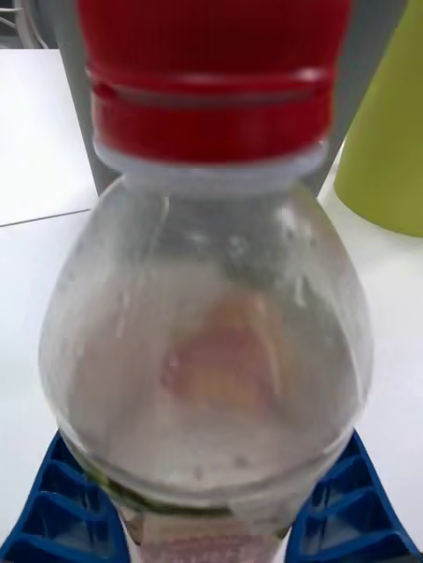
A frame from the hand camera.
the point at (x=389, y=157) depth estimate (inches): 13
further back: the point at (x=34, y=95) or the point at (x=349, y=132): point at (x=34, y=95)
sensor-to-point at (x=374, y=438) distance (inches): 8
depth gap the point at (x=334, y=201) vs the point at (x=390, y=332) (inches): 5
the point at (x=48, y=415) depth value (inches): 8
